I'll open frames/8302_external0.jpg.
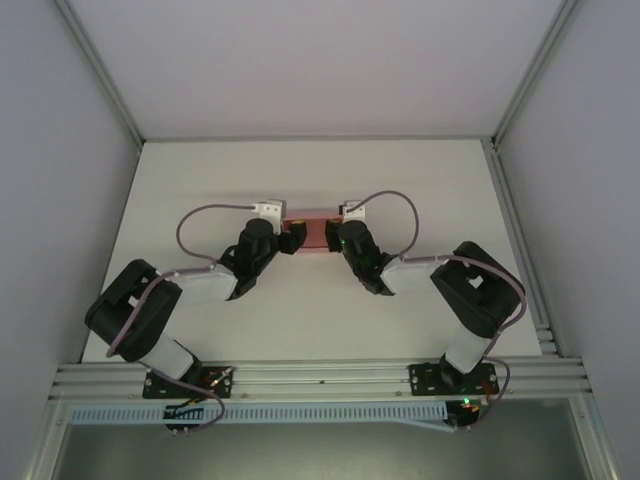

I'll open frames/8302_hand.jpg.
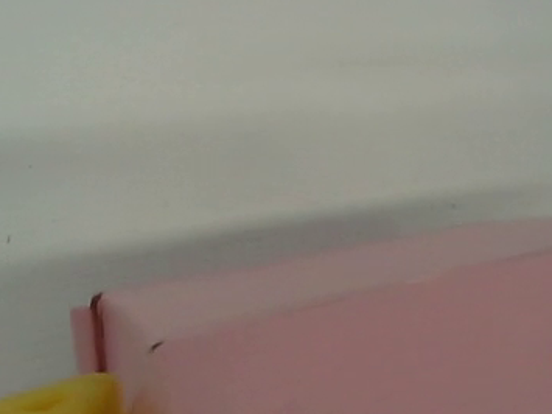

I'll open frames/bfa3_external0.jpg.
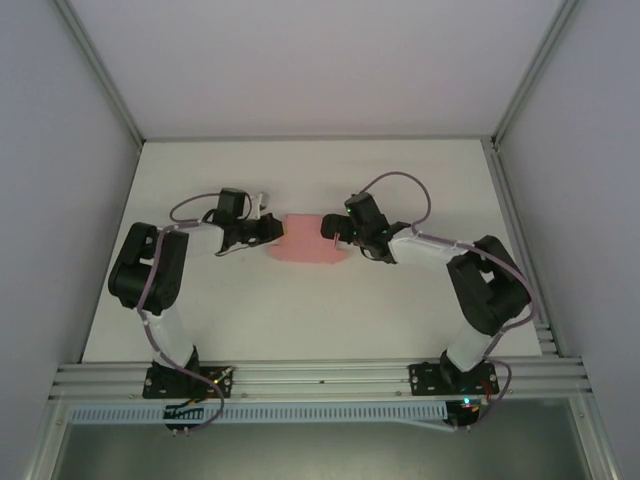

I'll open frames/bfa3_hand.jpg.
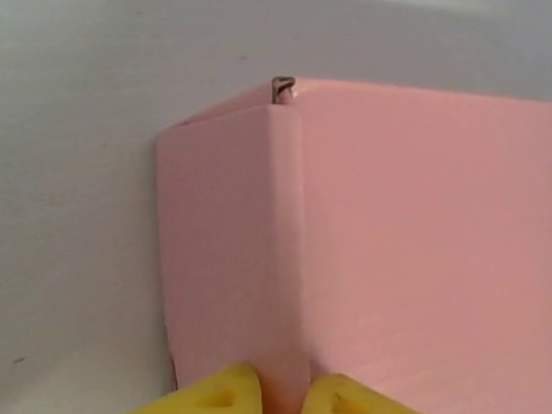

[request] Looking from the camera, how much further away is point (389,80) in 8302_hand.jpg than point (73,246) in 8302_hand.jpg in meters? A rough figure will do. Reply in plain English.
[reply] Point (389,80) in 8302_hand.jpg is 0.11 m farther back.
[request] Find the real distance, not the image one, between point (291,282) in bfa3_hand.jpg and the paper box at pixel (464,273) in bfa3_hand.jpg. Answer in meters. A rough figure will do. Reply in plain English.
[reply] That's roughly 0.04 m.
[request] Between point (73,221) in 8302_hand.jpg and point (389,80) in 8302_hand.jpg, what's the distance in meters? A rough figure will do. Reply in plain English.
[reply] It's about 0.19 m.
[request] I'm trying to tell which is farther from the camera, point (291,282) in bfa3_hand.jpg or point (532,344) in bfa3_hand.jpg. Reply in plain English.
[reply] Point (532,344) in bfa3_hand.jpg is the more distant one.
